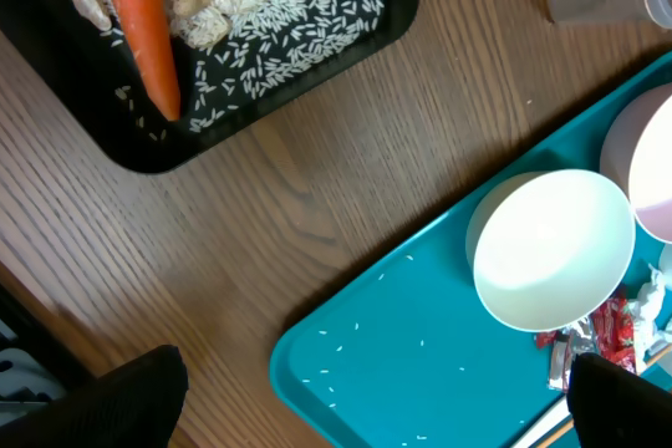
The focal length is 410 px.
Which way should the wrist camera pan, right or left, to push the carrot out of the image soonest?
right

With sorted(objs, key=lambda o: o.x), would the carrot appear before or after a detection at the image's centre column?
before

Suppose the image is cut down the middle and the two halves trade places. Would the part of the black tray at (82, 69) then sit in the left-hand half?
no

